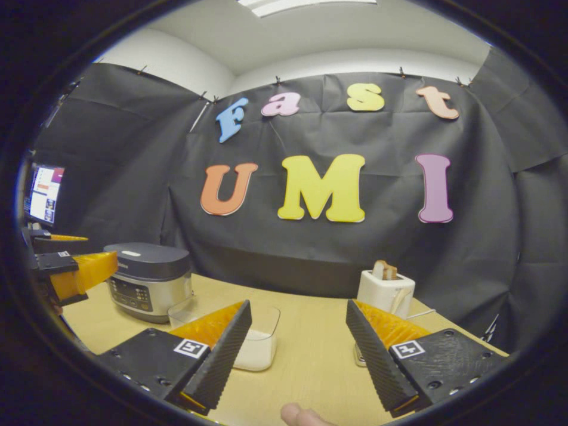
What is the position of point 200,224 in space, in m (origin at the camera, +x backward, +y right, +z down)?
(-0.989, -0.450, 0.057)

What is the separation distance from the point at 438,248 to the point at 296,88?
1236 mm

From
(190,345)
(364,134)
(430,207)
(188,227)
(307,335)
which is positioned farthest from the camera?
(188,227)

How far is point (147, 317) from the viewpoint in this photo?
1.020ft

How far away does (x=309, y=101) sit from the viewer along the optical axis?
93.2 cm

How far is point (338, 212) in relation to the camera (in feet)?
2.42

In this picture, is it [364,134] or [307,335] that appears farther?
[364,134]

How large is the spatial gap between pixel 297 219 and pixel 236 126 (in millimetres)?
800

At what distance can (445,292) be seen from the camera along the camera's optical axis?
0.52m

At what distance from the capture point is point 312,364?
267mm

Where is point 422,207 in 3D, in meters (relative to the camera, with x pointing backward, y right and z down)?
(-0.601, 0.508, -0.038)

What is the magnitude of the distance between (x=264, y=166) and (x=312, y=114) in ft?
1.31

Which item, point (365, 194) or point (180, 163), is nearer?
point (365, 194)

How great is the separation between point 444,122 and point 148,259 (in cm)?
122.1

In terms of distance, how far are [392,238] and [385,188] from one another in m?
0.22

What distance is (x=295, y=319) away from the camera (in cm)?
50.2

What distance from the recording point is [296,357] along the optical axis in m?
0.29

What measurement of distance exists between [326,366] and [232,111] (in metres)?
1.53

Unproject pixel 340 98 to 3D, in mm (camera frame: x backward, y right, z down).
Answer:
(-855, 285, -706)

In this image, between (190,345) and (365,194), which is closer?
(190,345)

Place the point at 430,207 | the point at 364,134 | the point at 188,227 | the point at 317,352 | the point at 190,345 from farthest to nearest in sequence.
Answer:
the point at 188,227 > the point at 364,134 > the point at 430,207 > the point at 317,352 > the point at 190,345

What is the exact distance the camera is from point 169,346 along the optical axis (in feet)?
0.19

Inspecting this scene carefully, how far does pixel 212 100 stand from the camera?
1377mm
